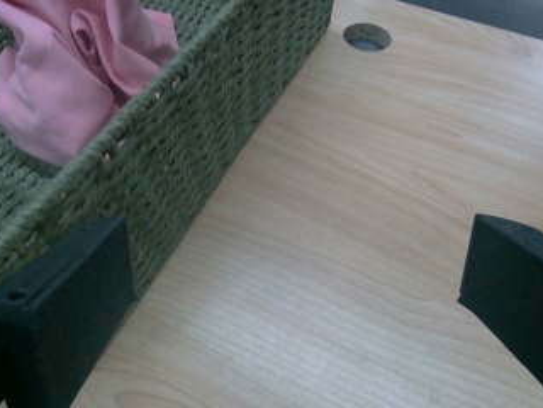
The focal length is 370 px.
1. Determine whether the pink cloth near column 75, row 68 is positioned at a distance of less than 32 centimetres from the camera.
yes
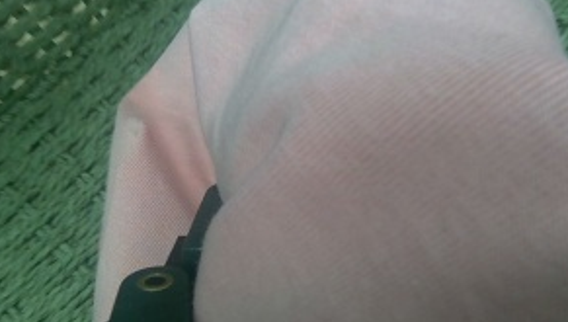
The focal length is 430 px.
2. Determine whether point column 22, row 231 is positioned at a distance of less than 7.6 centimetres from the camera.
no
